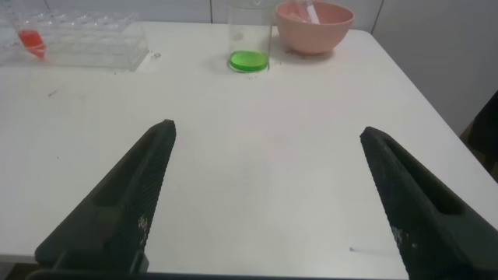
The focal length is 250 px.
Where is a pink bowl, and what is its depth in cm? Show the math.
Position in the image: (310, 38)
Edges: (277, 26), (347, 29)
Span in pixels = √((347 - 277)² + (29 - 26)²) = 70 px
Actual span ≈ 12.8 cm
Depth = focal length · actual span / span in pixels = 250 · 12.8 / 70 = 45.7 cm
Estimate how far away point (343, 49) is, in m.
0.535
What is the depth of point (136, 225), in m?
0.081
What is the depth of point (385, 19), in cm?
60.4
